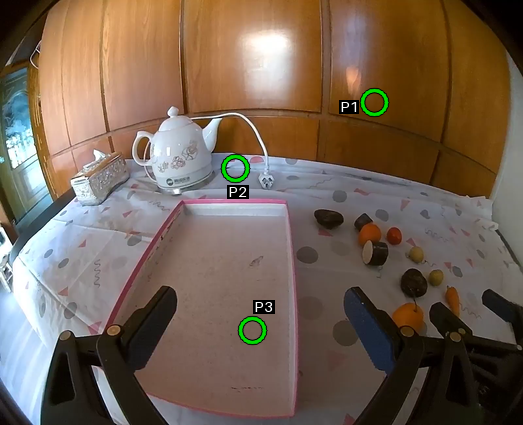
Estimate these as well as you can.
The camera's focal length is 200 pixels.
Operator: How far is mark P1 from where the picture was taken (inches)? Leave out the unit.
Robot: 15
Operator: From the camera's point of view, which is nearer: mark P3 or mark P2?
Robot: mark P3
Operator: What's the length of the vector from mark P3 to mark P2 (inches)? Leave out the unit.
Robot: 17
